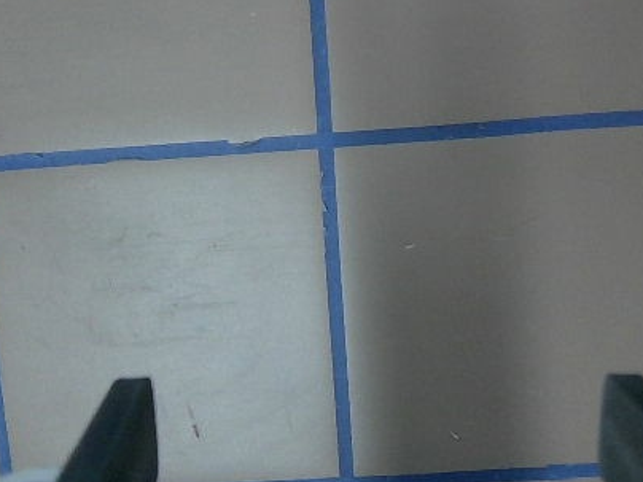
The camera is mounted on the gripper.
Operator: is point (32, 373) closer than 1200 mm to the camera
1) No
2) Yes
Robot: 2
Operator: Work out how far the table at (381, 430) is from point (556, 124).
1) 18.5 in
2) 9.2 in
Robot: 2
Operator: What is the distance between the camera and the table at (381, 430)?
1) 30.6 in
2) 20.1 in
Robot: 2
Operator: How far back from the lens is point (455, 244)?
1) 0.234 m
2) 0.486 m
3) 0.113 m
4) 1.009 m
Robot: 2
